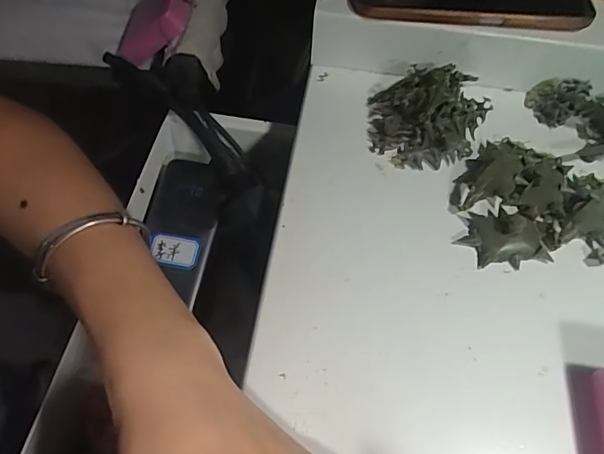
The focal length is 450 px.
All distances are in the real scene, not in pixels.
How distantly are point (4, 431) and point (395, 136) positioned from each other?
0.336 meters

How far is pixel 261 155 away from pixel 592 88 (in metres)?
0.246

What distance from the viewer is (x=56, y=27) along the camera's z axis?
1.769 ft

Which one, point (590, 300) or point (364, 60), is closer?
point (590, 300)

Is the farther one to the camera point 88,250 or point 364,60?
point 364,60

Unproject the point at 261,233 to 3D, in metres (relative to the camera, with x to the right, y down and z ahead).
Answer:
(-0.029, 0.005, 0.324)

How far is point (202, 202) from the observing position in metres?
0.350

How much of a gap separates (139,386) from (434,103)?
243 mm

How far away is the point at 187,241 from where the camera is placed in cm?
33.7

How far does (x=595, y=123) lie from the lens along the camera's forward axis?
12.65 inches

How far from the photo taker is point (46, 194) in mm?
222

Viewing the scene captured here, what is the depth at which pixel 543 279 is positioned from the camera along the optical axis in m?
0.263

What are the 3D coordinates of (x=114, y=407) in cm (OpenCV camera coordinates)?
(-7.1, 6.8, 17.0)

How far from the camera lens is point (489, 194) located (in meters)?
0.287

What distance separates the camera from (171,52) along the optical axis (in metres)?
0.464

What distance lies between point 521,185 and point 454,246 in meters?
0.062

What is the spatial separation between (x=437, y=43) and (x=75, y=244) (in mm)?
268

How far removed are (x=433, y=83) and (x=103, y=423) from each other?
0.310m

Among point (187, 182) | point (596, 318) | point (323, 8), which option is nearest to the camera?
point (596, 318)

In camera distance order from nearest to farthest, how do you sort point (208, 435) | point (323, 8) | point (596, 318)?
1. point (208, 435)
2. point (596, 318)
3. point (323, 8)

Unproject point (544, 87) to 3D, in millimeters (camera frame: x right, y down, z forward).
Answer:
(179, -103, 335)

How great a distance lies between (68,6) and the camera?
21.84 inches

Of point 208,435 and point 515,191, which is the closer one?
point 208,435
